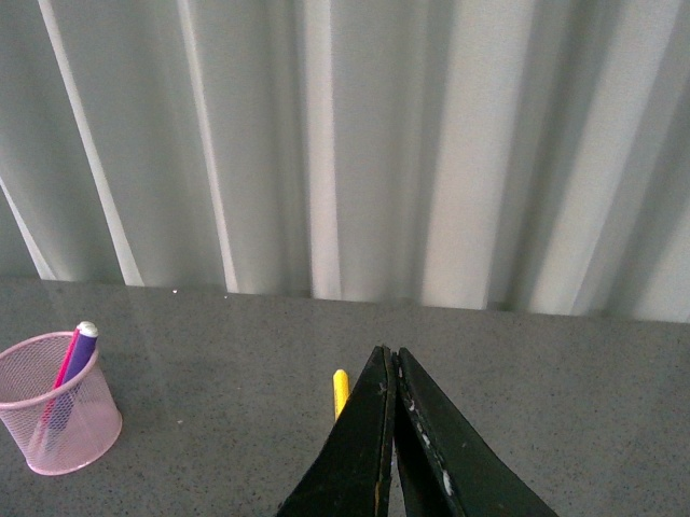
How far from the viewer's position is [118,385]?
478 millimetres

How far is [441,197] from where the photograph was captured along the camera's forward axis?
0.538 m

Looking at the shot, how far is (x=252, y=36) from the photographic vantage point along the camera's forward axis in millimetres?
481

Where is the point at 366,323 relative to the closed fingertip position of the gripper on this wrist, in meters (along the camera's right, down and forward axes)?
(0.020, 0.058, 0.477)

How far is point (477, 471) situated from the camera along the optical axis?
0.062 metres

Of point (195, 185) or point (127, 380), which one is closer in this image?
point (127, 380)

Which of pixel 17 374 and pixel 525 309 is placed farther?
pixel 525 309

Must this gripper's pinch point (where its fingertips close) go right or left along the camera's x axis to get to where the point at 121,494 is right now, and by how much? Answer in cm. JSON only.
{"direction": "left", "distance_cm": 20.0}

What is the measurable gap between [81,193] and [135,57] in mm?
225

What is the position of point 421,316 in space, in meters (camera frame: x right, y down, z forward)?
(0.104, 0.072, 0.593)

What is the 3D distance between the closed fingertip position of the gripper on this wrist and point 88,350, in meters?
0.346

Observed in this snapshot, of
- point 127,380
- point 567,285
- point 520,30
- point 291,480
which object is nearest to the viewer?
point 291,480

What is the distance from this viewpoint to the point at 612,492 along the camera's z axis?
1.209 ft

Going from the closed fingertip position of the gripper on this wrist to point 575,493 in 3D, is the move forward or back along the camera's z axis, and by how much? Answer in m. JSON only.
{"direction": "forward", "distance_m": 0.267}

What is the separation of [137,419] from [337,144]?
365 millimetres

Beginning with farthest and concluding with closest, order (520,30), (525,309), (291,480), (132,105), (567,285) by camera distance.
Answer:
1. (525,309)
2. (567,285)
3. (132,105)
4. (520,30)
5. (291,480)

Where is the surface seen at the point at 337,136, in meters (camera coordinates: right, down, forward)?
(-0.008, -0.146, 0.491)

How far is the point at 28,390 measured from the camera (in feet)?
1.250

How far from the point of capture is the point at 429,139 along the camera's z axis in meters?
0.524

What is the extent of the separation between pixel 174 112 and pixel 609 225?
1.895 feet

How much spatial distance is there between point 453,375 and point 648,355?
9.85 inches

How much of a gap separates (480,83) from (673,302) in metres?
0.413

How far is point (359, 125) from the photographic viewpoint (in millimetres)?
496

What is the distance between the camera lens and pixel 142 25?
49.9 centimetres

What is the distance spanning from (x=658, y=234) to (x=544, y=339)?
0.210 metres

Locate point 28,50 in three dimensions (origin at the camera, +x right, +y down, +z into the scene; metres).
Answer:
(-0.377, -0.255, 0.506)
